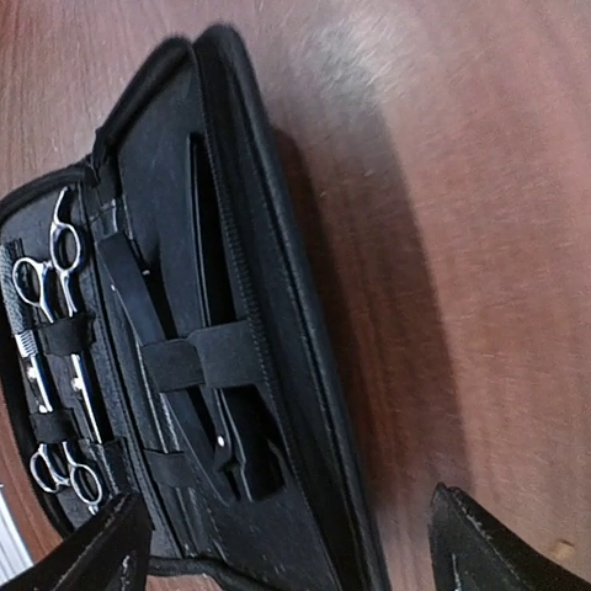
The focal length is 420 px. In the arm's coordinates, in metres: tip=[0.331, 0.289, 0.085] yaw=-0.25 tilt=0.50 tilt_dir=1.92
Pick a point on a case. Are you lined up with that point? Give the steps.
Case: at (121, 351)
Where the gripper would land: (305, 489)
Offset right in the picture ~ -0.100 m
Offset up in the picture ~ 0.029 m
Picture right, in the arm's axes = (cos(yaw), sin(yaw)) = (cos(-0.25), sin(-0.25)) = (0.969, -0.247)
Picture up, in the arm's axes = (-sin(yaw), cos(yaw)) = (0.247, 0.969)
Move = offset right * picture right + offset up * picture up = -0.100 * (0.969, -0.247) + 0.029 * (0.247, 0.969) = (-0.090, 0.053) m
Goal = tip + move = (0.331, 0.289) + (-0.090, 0.053) = (0.241, 0.342) m
Distance to move = sqrt((-0.090)**2 + 0.053**2) = 0.104 m
Lined up (within 0.02 m)? 0.104 >= 0.02, so no
